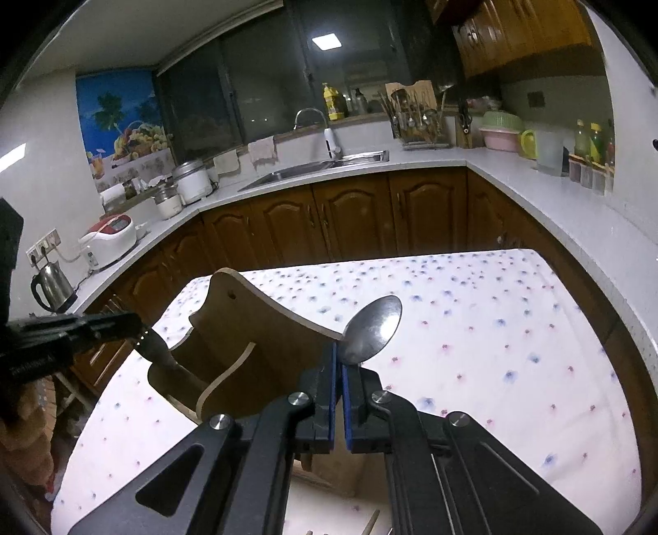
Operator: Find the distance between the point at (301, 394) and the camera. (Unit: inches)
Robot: Roughly 3.3 inches.
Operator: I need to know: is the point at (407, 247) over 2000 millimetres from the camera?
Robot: No.
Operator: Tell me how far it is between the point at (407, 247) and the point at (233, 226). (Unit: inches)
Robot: About 37.2 inches.
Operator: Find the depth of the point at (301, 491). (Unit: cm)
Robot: Its depth is about 17.0 centimetres.
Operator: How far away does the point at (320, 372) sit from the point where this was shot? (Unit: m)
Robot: Somewhere near 0.097 metres.
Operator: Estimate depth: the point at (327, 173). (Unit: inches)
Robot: The point at (327, 173) sits about 42.2 inches away.
